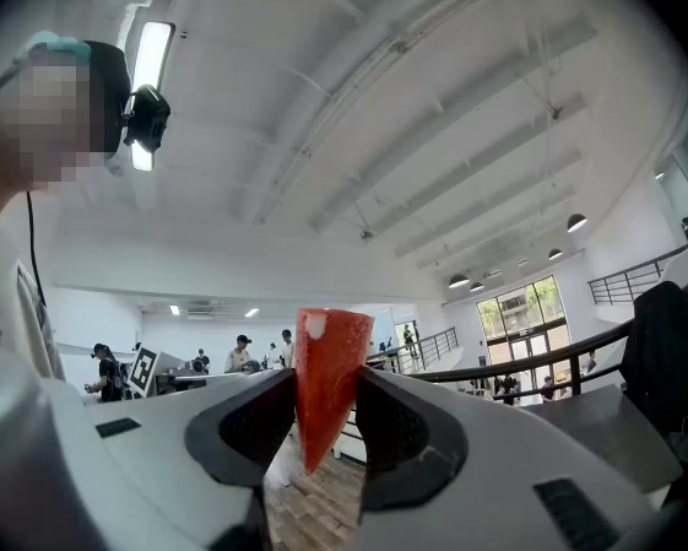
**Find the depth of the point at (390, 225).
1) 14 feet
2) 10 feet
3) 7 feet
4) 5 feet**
1

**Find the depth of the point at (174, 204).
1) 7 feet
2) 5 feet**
1

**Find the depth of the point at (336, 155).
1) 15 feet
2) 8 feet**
2

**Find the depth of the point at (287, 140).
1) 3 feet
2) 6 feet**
2

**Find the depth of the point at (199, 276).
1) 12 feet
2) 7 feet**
2

